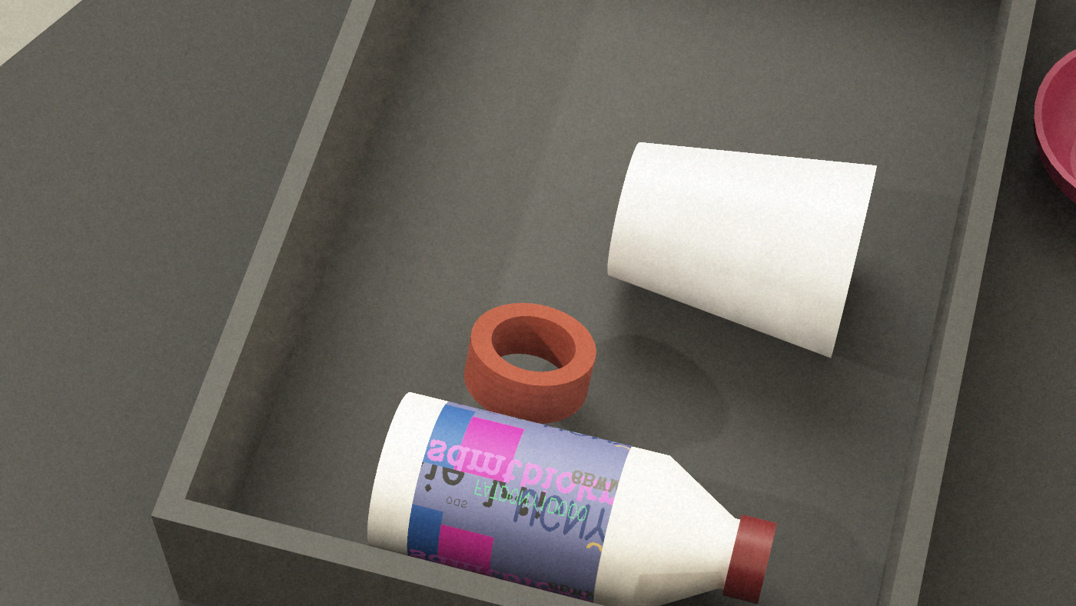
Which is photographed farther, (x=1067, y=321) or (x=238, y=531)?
(x=1067, y=321)

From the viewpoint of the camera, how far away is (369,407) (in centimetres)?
86.8

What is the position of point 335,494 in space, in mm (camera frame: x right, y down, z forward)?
(-77, 73, 849)

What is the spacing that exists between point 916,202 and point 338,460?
26.1 cm

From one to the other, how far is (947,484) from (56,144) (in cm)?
39.1

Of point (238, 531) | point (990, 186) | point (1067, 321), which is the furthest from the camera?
point (1067, 321)

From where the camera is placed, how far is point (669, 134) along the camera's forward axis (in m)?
0.93

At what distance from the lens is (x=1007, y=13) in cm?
89.7

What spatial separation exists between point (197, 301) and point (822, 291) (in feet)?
0.83

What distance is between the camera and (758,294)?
0.84 m

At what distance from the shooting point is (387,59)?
92.4 centimetres

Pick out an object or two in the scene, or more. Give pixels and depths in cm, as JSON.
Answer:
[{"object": "cup", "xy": [744, 236], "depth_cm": 83.2}]

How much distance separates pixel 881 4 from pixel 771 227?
183 millimetres

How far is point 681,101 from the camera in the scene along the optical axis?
942 millimetres

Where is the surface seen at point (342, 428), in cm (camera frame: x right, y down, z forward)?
(-7.6, 4.9, 86.3)

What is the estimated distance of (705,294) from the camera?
2.779 ft

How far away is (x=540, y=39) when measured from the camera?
0.96 metres

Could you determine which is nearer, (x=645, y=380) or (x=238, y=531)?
(x=238, y=531)
